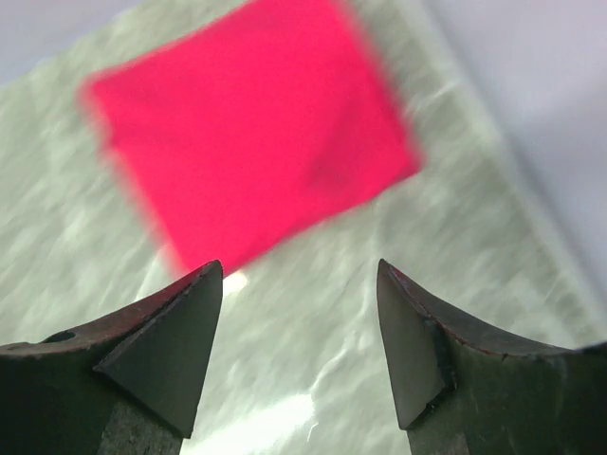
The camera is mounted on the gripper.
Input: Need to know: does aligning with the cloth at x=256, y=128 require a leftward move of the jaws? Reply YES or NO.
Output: YES
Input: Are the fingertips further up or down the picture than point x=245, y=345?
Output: up
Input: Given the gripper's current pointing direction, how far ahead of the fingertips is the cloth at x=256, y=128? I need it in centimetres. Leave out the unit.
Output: 16.9
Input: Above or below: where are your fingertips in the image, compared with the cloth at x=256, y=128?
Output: below
